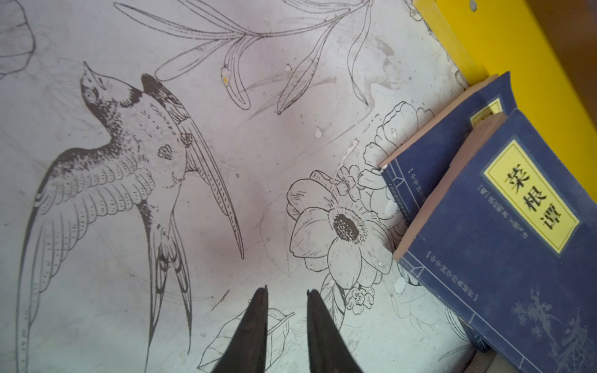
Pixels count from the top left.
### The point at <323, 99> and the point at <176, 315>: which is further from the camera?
The point at <323, 99>.

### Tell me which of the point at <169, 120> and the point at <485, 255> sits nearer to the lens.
The point at <169, 120>.

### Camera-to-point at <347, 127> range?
~152 mm.

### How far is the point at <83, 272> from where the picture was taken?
~103 mm.

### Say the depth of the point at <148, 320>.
~111 mm.

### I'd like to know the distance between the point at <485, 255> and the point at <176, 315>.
~208 mm.

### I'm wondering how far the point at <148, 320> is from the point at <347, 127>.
~163 mm.

